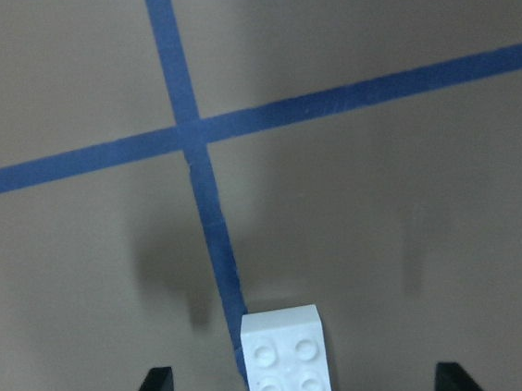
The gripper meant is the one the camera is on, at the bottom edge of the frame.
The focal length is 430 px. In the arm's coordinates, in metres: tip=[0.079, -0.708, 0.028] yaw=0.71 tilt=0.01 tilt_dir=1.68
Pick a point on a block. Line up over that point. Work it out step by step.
Block: pixel (282, 344)
Where the gripper would land: (299, 364)
Error right in the picture ≈ -0.007 m
Error up in the picture ≈ 0.009 m
Picture right, in the arm's axes = (cos(yaw), sin(yaw)) = (cos(0.71), sin(0.71)) = (0.758, 0.652)
Picture up, in the arm's axes = (-sin(yaw), cos(yaw)) = (-0.652, 0.758)
Move = error right × picture right + error up × picture up = -0.007 × (0.758, 0.652) + 0.009 × (-0.652, 0.758) = (-0.011, 0.002) m
New position = tip + move = (0.079, -0.708) + (-0.011, 0.002) = (0.068, -0.706) m
Distance to move = √((-0.011)² + 0.002²) = 0.011 m
Lined up before the move (within 0.02 m)? 0.011 < 0.02, so yes
